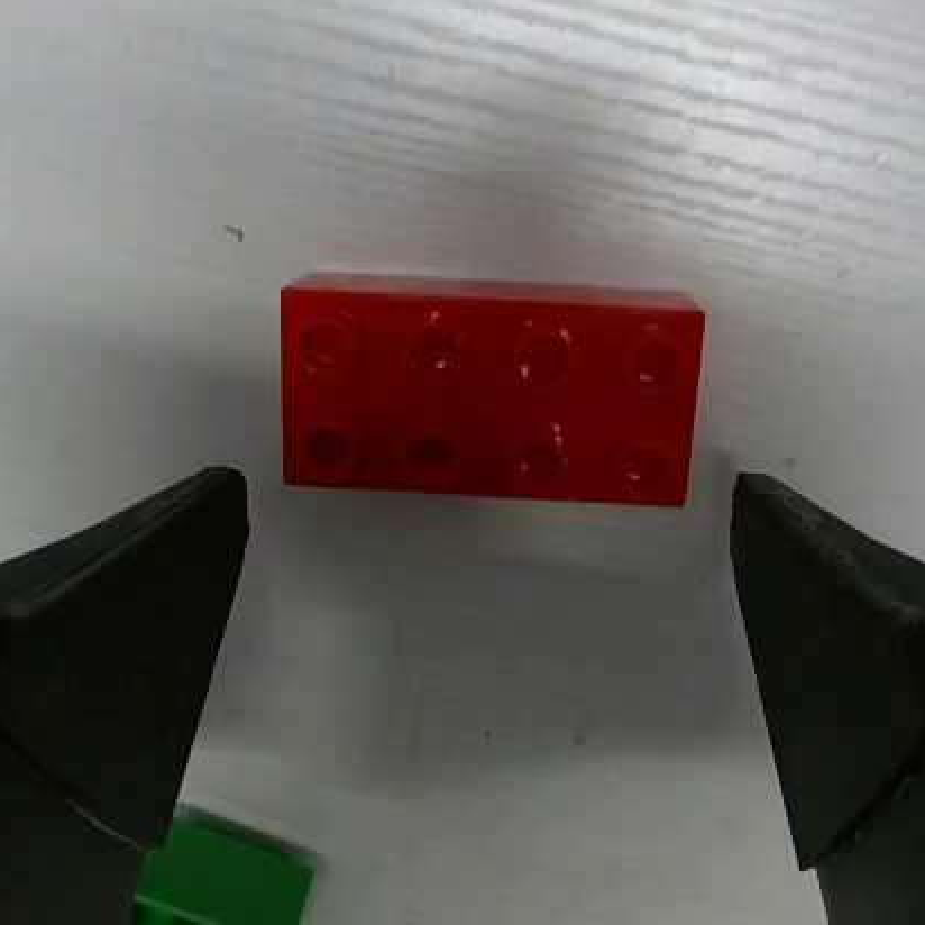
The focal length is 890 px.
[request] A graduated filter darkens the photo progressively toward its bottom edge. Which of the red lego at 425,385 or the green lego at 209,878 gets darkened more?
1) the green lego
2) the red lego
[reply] 1) the green lego
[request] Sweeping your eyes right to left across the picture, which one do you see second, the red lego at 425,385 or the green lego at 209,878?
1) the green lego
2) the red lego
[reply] 1) the green lego
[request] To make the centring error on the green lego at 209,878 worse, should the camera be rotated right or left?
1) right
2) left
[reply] 1) right
